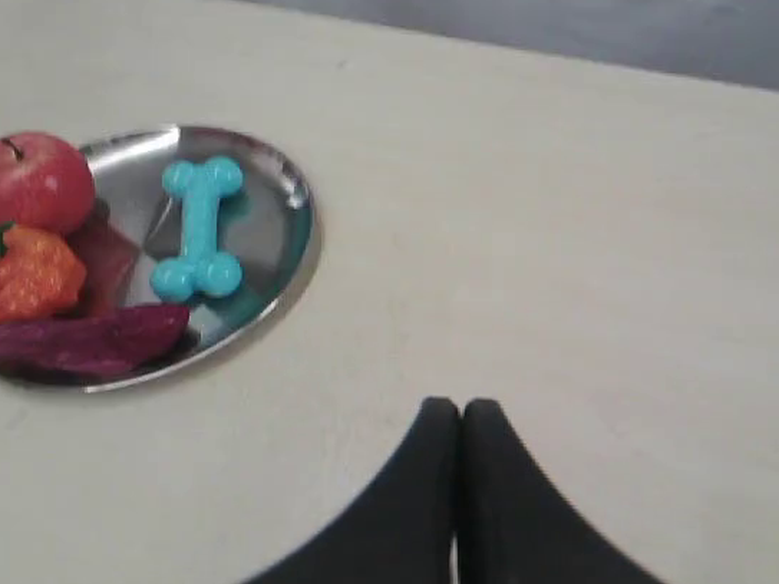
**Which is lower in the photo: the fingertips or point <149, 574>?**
point <149, 574>

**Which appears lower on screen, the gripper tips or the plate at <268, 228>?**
the gripper tips

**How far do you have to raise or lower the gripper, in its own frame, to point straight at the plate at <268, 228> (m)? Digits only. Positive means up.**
-0.083

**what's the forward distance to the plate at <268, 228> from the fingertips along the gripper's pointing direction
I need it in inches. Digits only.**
16.3

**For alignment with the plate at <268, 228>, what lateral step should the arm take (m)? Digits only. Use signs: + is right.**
-0.130

